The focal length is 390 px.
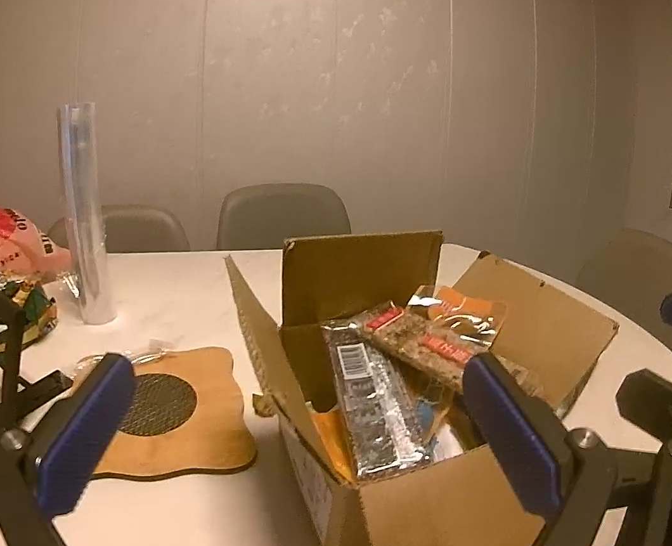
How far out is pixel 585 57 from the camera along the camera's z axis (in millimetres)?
1230

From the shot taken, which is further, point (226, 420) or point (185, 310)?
point (185, 310)

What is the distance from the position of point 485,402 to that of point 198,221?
45.69 inches

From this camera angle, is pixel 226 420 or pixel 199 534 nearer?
pixel 199 534

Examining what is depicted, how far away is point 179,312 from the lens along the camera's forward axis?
0.534 m

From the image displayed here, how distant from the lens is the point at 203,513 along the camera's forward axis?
24.2cm

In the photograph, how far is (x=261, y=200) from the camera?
1.085 metres

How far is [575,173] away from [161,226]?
161.4 centimetres

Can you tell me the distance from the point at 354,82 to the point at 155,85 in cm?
60.9

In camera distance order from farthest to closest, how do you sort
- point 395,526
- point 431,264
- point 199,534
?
point 431,264
point 199,534
point 395,526

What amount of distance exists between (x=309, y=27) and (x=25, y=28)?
944 mm

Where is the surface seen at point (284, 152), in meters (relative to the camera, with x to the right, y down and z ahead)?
(-0.153, -0.366, 1.132)

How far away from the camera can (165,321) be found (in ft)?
1.652

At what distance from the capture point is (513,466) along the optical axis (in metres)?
0.081

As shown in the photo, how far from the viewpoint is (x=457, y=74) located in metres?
1.157

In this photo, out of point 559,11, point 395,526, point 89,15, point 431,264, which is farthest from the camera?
point 559,11

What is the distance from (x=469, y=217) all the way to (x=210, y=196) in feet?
2.994

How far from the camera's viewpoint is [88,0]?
77.8cm

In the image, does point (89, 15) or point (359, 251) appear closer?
point (359, 251)

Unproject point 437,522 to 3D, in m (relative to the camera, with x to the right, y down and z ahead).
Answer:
(0.051, 0.120, 0.154)

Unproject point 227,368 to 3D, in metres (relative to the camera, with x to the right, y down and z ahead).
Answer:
(-0.118, 0.107, 0.409)

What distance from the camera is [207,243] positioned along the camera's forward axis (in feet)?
3.854

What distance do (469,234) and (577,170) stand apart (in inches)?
25.13
